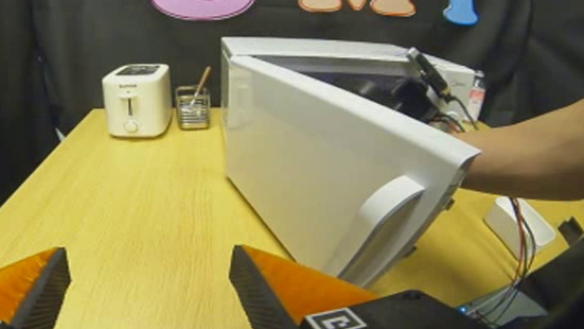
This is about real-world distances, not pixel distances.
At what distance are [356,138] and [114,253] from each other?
0.307m

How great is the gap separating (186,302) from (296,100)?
25.5cm

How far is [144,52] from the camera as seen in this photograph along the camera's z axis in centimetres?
76.2

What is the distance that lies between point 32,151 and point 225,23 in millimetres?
673

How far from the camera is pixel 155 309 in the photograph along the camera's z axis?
0.972 feet

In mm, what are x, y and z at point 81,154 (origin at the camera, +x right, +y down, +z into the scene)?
(-406, -16, 566)

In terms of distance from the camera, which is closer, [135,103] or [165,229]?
[165,229]

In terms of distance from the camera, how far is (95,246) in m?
0.355

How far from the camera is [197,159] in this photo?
0.621m

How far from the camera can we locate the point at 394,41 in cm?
89.1

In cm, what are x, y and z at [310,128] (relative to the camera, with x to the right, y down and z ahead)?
(1.7, -3.6, 31.5)

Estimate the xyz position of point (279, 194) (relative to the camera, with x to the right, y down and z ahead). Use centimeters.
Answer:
(-1.4, 3.9, 39.5)

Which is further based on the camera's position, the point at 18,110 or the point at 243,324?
the point at 18,110

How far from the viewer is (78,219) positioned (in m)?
0.394

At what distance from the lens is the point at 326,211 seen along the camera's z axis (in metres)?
0.313

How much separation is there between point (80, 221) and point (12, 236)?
0.329ft

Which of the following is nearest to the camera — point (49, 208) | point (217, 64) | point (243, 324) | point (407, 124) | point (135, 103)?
point (407, 124)

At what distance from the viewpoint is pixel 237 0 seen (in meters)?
0.743

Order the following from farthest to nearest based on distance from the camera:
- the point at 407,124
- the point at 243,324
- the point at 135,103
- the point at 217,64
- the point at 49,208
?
the point at 217,64
the point at 135,103
the point at 49,208
the point at 243,324
the point at 407,124

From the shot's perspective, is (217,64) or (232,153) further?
(217,64)

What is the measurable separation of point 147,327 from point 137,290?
57 millimetres

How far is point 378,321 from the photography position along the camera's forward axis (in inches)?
3.46

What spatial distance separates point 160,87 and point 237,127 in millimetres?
289
